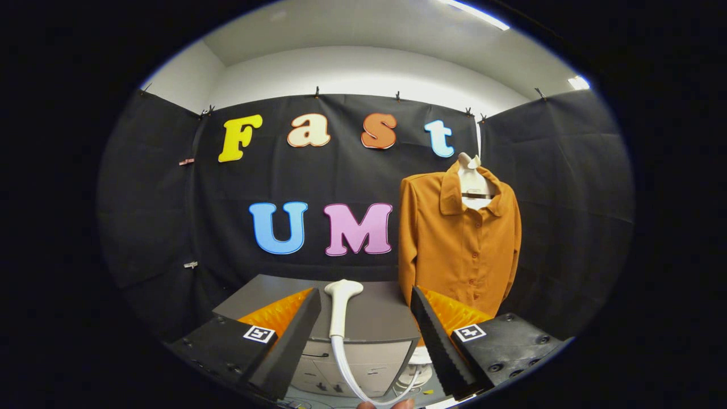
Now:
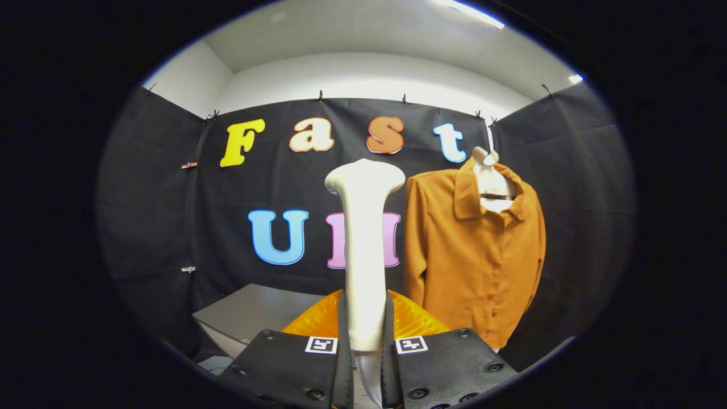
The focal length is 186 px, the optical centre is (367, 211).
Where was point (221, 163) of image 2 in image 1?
[220, 159]
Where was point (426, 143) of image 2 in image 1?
[417, 139]
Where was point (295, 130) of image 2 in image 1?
[292, 126]
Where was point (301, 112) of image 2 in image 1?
[298, 108]
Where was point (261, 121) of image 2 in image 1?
[258, 117]
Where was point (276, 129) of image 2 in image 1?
[274, 124]
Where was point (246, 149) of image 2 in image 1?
[244, 144]
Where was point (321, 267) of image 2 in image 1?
[320, 255]
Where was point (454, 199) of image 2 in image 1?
[440, 198]
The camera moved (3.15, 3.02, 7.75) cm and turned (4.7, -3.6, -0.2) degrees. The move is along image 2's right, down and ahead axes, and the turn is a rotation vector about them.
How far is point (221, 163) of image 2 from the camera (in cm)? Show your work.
Match in image 1: (220, 159)
Lens distortion: too large to triangulate
Depth ≈ 77.4 cm
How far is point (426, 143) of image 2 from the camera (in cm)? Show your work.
Match in image 1: (417, 139)
Lens distortion: too large to triangulate
Depth ≈ 96.4 cm
